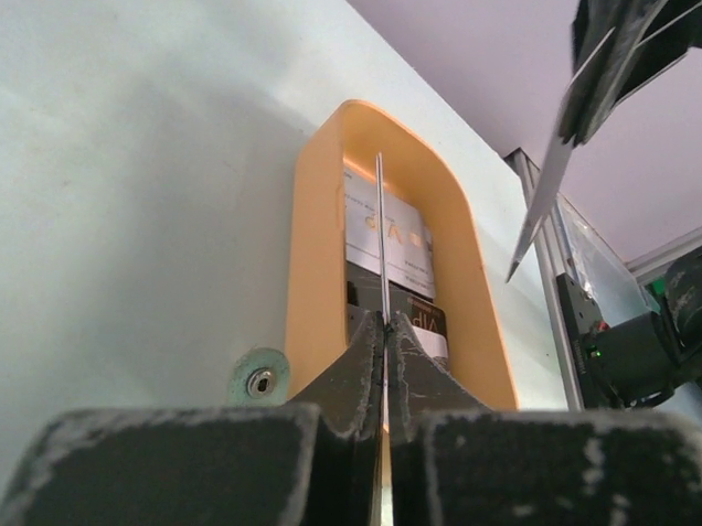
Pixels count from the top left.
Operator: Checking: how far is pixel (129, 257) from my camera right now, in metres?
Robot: 0.169 metres
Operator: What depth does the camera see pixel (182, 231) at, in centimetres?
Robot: 18.9 centimetres
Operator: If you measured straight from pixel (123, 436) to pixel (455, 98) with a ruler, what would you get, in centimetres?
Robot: 58.2 centimetres
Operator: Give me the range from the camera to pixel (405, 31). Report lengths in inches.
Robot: 20.1 inches
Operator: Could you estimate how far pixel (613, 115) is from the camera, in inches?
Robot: 21.7 inches
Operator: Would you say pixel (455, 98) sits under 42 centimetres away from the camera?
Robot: No
